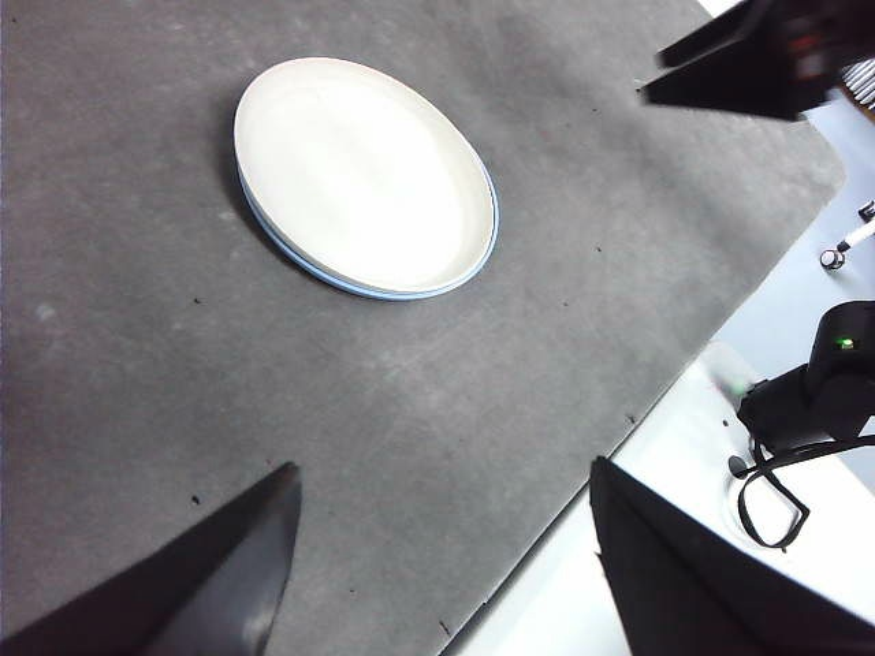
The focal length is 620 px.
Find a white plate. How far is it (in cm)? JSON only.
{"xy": [362, 181], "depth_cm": 48.2}
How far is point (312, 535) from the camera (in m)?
0.355
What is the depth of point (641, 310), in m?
0.554
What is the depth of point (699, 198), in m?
0.670
